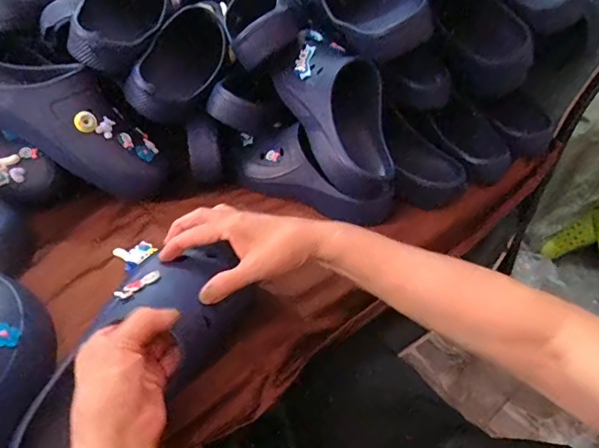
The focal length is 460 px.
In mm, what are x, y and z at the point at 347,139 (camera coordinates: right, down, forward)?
(58, -102, 552)

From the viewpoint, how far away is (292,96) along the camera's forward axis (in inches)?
23.26

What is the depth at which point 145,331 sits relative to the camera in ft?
1.08

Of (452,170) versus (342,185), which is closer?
(342,185)

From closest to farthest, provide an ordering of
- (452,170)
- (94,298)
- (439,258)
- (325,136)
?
(439,258), (94,298), (325,136), (452,170)

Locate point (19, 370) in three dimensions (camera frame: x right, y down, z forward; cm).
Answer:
(-23.1, 12.2, 37.7)

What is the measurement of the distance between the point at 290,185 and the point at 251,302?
0.612 ft

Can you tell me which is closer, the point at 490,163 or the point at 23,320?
the point at 23,320

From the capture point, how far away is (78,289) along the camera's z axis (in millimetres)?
501

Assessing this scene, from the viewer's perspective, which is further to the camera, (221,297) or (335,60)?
(335,60)

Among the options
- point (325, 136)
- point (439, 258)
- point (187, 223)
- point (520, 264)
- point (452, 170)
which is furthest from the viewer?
point (520, 264)

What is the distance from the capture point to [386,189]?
551 millimetres

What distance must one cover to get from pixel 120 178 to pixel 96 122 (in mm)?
75

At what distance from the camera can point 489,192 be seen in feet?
2.20

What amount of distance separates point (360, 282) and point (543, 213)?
47.72 inches

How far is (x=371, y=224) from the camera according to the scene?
59.0 cm

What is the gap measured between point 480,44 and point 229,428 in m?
0.56

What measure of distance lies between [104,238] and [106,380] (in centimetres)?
29.5

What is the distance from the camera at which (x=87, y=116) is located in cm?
55.0

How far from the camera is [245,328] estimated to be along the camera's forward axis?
462 mm

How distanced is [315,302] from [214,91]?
308mm

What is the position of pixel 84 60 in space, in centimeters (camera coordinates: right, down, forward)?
(-26.1, -19.9, 55.3)

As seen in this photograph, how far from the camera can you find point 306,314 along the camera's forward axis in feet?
1.54
